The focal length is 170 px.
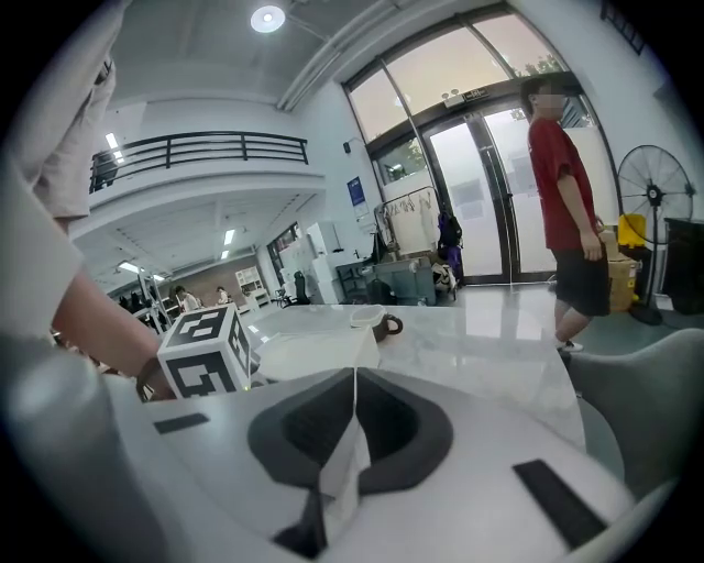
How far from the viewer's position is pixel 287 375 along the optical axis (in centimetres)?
24.9

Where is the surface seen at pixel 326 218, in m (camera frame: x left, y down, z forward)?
(0.624, -1.471, 3.444)

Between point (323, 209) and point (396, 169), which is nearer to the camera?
point (396, 169)

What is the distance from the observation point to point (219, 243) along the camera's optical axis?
396.5 centimetres

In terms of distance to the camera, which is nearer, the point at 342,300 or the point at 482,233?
the point at 482,233

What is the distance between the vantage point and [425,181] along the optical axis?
2177 mm

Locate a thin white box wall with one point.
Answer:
(348,467)

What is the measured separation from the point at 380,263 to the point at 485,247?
63.44 inches

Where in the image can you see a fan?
[653, 187]

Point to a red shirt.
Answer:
(553,157)

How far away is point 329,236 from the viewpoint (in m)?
3.337

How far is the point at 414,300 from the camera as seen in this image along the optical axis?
2.242 metres

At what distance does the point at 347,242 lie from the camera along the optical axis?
328.2cm

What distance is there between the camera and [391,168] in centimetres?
244.1

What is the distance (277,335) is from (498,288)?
266.7cm

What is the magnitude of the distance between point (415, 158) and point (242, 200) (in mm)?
3349

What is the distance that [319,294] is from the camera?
12.402ft

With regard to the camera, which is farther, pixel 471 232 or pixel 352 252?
pixel 352 252

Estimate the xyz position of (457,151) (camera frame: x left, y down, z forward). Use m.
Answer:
(-1.414, -1.868, 1.715)

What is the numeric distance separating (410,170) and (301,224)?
2973 millimetres
